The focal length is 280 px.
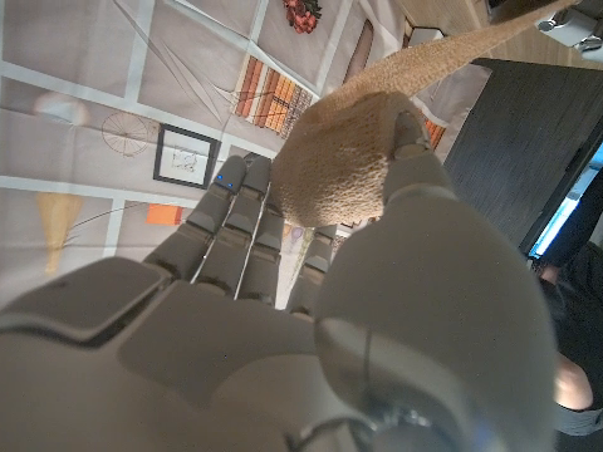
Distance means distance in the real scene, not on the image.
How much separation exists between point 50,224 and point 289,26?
0.53 m

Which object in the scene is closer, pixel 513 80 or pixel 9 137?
pixel 9 137

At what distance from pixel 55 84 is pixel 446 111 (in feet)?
3.48

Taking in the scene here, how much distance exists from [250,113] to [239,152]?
0.08 m

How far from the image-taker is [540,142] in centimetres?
162.7

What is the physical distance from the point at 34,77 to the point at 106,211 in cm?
19.7

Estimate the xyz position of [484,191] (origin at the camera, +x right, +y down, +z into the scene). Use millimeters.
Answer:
(1138, -195, 1791)

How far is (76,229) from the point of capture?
46.0 centimetres

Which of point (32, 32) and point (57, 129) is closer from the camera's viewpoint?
point (32, 32)

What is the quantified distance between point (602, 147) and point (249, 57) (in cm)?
191.3

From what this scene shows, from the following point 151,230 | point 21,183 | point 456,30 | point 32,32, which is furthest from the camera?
point 456,30

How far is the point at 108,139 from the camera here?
0.44m

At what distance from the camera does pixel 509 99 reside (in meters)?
1.74

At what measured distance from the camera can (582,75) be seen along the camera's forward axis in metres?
1.54

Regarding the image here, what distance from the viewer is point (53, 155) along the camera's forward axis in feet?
1.33

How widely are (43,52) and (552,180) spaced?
209.5cm

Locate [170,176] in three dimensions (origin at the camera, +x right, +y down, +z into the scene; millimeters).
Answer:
(-248, -85, 521)

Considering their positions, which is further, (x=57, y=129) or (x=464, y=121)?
(x=464, y=121)

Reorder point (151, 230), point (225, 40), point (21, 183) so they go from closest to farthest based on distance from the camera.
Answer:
point (21, 183), point (225, 40), point (151, 230)

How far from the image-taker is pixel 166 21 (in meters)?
0.42

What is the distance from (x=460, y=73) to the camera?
958 millimetres

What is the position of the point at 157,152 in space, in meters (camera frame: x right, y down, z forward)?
(-0.256, -0.120, 0.491)

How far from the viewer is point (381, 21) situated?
0.69 m
